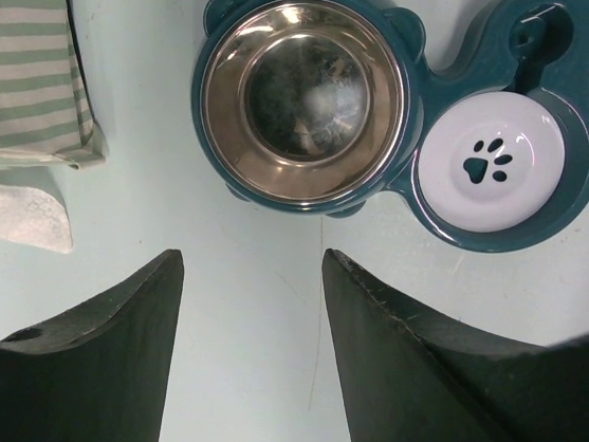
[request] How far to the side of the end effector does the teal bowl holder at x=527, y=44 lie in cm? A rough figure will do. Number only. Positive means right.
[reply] +16
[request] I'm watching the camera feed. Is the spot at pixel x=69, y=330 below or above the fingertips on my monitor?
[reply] below
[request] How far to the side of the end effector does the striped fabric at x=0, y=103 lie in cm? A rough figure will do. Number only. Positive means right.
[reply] -16
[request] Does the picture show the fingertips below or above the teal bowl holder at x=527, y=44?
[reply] below
